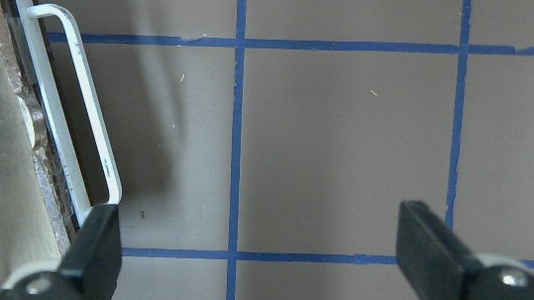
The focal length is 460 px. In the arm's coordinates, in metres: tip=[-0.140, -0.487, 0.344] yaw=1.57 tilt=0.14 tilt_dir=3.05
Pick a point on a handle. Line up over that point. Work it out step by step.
Handle: at (31, 12)
Spot straight below the gripper: (239, 117)
Offset right in the image ≈ -0.155 m
Offset up in the image ≈ 0.095 m
Image right, in the arm's axes = (cos(yaw), sin(yaw)) = (cos(1.57), sin(1.57)) = (0.001, 1.000)
Image up, in the arm's axes = (-sin(yaw), cos(yaw)) = (-1.000, 0.001)
Move = offset right · image right + offset up · image up = -0.155 · (0.001, 1.000) + 0.095 · (-1.000, 0.001) = (-0.095, -0.155) m
Goal = tip + move = (-0.140, -0.487) + (-0.095, -0.155) = (-0.235, -0.642) m
Distance to move = √((-0.095)² + (-0.155)²) = 0.182 m
Lined up before the move (within 0.02 m)? 0.182 ≥ 0.02, so no
